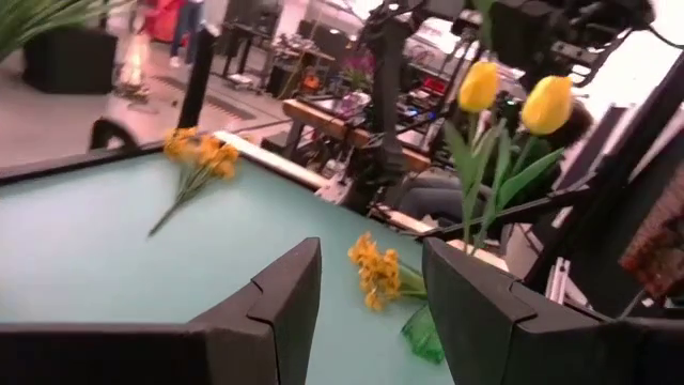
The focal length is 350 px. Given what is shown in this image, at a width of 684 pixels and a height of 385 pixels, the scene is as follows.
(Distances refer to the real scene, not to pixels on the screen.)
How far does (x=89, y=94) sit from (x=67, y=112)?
0.58 meters

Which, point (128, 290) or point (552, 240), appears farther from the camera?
point (552, 240)

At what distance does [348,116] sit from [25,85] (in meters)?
2.98

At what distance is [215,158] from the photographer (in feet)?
2.06

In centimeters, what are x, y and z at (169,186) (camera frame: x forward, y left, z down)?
(54.1, 27.5, -1.4)

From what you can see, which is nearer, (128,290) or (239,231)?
(128,290)

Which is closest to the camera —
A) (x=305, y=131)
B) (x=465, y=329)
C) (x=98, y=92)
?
(x=465, y=329)

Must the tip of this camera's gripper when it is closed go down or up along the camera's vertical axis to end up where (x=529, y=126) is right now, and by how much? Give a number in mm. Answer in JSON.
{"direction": "up", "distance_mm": 77}

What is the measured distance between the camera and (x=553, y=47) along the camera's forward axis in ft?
1.13

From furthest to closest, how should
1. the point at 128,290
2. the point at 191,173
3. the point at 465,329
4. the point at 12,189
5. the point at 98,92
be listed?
1. the point at 98,92
2. the point at 191,173
3. the point at 12,189
4. the point at 128,290
5. the point at 465,329

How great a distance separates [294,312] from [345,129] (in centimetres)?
166.1

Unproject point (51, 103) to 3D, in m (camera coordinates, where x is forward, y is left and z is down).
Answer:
(2.812, 2.404, -0.759)

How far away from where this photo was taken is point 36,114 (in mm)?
2540

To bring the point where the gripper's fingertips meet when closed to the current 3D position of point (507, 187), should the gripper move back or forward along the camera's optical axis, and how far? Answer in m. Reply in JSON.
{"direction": "forward", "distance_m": 0.207}

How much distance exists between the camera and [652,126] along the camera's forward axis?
516 millimetres

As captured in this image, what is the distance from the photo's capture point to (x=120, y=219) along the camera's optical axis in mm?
428

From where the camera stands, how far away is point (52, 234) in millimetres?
368

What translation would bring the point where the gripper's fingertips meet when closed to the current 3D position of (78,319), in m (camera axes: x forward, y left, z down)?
(0.186, 0.240, 0.088)

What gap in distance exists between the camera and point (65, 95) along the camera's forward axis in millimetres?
3038

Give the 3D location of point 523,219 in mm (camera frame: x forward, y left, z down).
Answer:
(601, -311, 42)

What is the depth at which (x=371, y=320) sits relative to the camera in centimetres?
43.5

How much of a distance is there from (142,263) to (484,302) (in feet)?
1.32

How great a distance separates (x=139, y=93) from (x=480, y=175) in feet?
13.67

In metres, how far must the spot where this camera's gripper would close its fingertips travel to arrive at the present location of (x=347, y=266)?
0.42

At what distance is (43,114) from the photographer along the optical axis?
257.5cm

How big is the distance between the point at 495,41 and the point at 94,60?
3.85m

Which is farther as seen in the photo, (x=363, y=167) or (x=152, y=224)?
(x=363, y=167)
